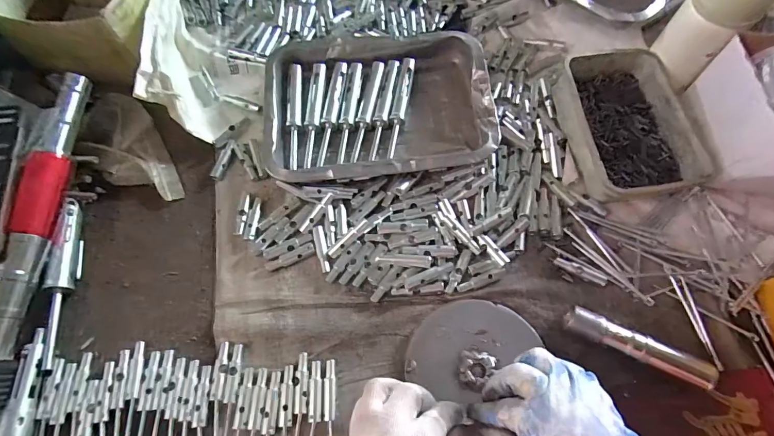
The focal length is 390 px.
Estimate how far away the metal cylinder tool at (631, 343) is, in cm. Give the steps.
Edges: (565, 315), (717, 381)
True size across the view ~ 14.6 cm
Size in pixels = sqrt((717 - 565)**2 + (381 - 315)**2) = 166 px
Depth = focal length * true size / size in pixels = 390 * 14.6 / 166 = 34.3 cm
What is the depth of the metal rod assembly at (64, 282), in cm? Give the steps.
Edges: (79, 202), (41, 370)
True size across the view ~ 16.8 cm
Size in pixels = sqrt((79 - 41)**2 + (370 - 202)**2) = 172 px
Depth = focal length * true size / size in pixels = 390 * 16.8 / 172 = 38.1 cm
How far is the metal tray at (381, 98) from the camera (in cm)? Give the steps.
Edges: (263, 117), (493, 99)
True size across the view ~ 26.7 cm
Size in pixels = sqrt((493 - 263)**2 + (117 - 99)**2) = 231 px
Depth = focal length * true size / size in pixels = 390 * 26.7 / 231 = 45.1 cm
